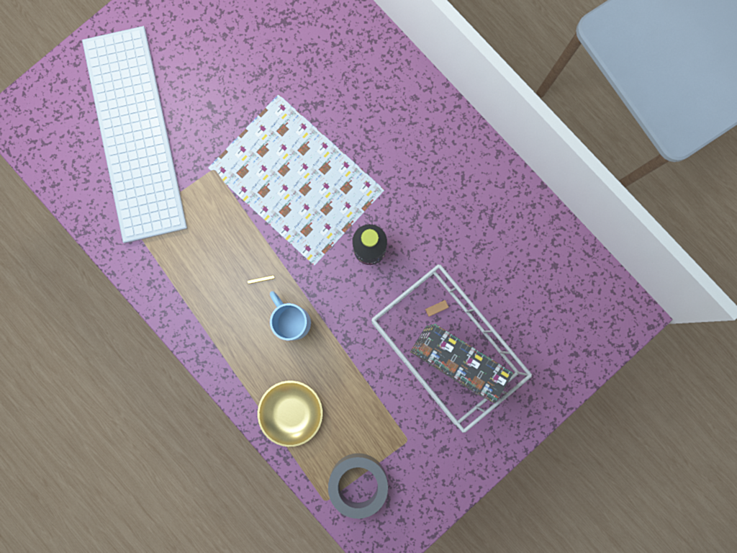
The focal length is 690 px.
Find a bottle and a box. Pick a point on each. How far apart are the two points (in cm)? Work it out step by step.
Bottle: at (369, 244), depth ≈ 123.5 cm
Box: at (461, 362), depth ≈ 116.3 cm
Offset across the image ≈ 25.6 cm
Depth offset = 123.5 - 116.3 = 7.2 cm
Distance = sqrt(offset across the image^2 + depth offset^2) = sqrt(25.6^2 + 7.2^2) = 26.6 cm
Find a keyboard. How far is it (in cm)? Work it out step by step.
Position in the image: (134, 135)
Edges: (112, 33), (155, 235)
Size in the image = sqrt((155 - 112)^2 + (235 - 33)^2) = 207 px
Real size ≈ 43.2 cm
Distance from the camera = focal length * real size / size in the image = 690 * 43.2 / 207 = 144.0 cm
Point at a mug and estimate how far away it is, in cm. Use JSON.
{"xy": [288, 320], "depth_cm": 137.2}
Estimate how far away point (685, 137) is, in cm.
169.9
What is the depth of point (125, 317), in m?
2.119
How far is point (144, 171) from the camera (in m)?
1.387
